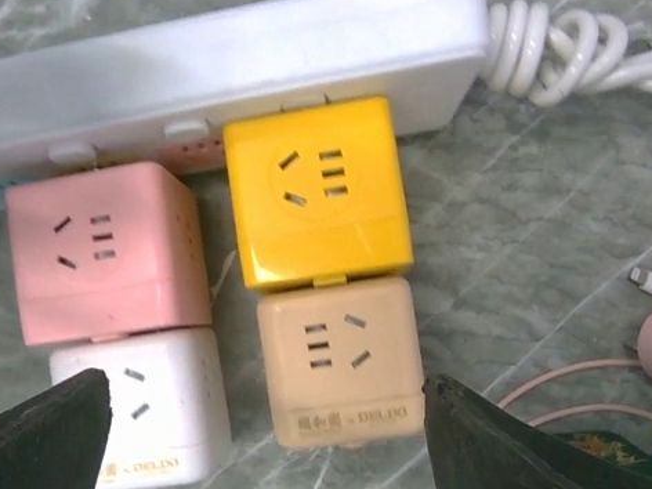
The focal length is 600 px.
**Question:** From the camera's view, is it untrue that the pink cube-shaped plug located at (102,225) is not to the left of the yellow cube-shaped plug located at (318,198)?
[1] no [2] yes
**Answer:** [2]

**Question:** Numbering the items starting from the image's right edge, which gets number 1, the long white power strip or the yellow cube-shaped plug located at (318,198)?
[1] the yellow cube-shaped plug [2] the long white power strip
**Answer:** [1]

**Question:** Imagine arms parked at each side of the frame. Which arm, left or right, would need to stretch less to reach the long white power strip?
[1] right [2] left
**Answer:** [2]

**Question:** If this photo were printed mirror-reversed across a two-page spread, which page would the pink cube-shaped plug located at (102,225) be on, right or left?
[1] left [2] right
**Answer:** [2]

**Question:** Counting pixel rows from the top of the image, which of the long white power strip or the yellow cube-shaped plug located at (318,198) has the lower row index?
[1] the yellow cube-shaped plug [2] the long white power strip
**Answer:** [2]

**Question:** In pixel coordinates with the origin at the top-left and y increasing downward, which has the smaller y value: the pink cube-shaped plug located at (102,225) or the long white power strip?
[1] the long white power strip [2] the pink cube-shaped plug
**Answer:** [1]

